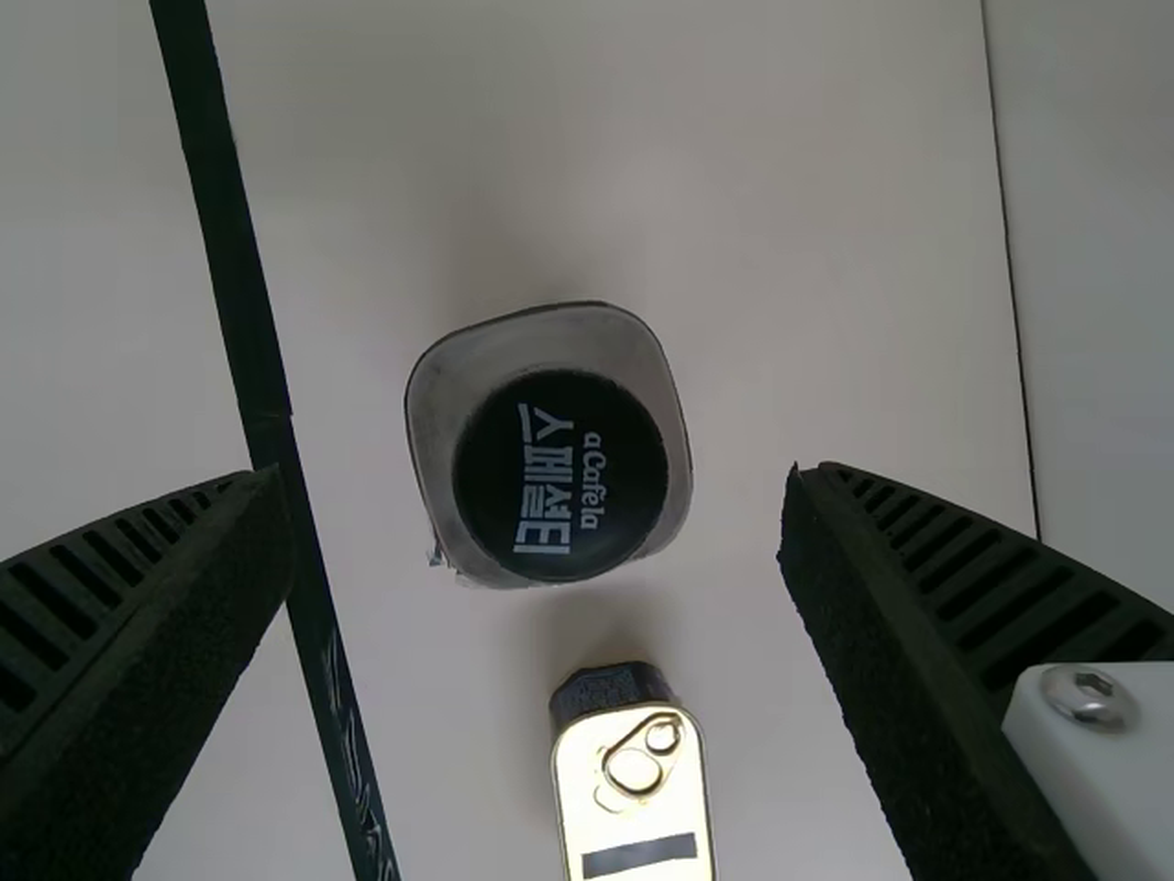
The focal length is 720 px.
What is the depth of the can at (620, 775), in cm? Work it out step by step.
Real size ≈ 5.4 cm
Endpoints: (555, 782), (703, 768)
Size in the image = √((703 - 555)² + (782 - 768)²) = 149 px
Depth = focal length × real size / size in the image = 720 × 5.4 / 149 = 26.1 cm
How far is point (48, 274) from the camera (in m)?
0.270
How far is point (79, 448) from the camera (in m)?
0.277
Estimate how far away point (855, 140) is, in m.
0.291
